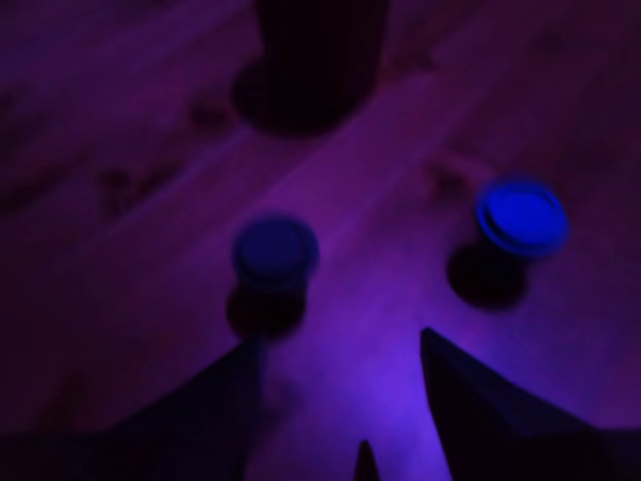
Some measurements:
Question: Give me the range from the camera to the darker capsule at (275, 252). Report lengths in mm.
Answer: About 184 mm

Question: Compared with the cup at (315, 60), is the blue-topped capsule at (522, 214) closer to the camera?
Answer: Yes

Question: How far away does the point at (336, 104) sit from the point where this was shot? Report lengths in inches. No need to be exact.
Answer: About 11 in

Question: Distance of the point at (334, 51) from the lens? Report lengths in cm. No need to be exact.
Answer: About 24 cm

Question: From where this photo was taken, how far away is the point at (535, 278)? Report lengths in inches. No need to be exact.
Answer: About 9 in

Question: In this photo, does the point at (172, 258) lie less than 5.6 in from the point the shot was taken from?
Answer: No

